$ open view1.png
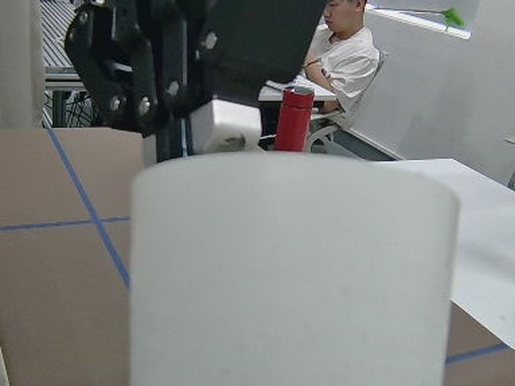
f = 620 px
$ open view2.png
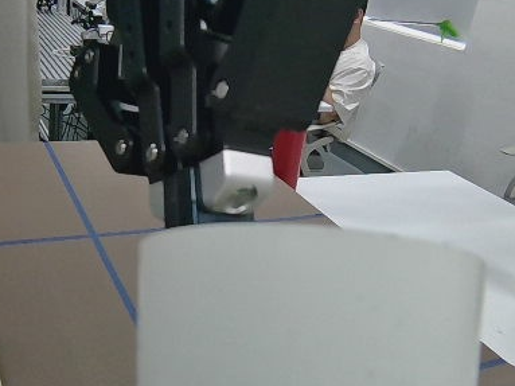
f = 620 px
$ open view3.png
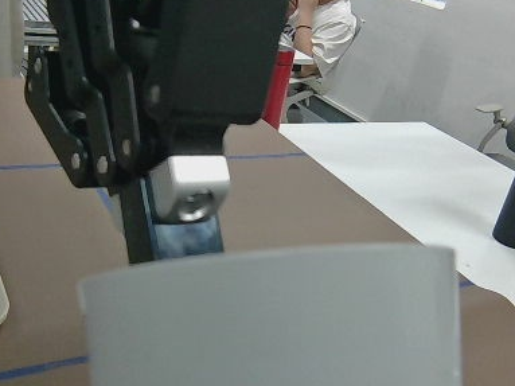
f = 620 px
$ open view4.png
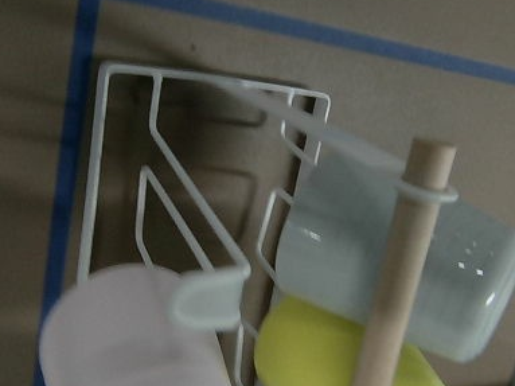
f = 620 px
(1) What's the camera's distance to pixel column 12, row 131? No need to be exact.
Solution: Its depth is about 297 mm.
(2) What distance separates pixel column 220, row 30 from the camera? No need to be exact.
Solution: It's roughly 326 mm from the lens.
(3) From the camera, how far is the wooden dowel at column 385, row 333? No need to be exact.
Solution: Roughly 204 mm.
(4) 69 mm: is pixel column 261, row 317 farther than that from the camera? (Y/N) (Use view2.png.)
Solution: Y
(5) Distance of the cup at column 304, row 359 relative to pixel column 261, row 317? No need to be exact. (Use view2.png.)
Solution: That's roughly 11 mm.
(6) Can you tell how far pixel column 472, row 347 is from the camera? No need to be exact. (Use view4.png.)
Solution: That's 241 mm.
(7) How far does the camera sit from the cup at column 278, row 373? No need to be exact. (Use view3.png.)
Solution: 116 mm, roughly.
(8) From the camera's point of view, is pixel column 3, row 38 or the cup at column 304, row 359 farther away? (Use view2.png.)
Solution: Pixel column 3, row 38, it's more distant.
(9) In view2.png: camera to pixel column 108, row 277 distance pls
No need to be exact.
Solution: The depth is 797 mm.
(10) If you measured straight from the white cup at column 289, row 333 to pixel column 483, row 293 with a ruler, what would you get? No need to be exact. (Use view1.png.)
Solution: Straight line: 1030 mm.
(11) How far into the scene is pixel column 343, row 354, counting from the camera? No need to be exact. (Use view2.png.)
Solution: Estimated at 114 mm.
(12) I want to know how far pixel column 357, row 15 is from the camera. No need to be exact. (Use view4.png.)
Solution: Pixel column 357, row 15 sits about 360 mm away.
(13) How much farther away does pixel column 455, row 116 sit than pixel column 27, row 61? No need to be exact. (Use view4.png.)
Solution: Something like 132 mm.
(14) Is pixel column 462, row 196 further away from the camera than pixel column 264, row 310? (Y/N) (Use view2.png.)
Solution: Y
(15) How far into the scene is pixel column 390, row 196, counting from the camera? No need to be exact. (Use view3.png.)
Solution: About 1281 mm from the camera.
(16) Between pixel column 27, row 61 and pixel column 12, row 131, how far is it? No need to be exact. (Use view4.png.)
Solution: It comes to 35 mm.
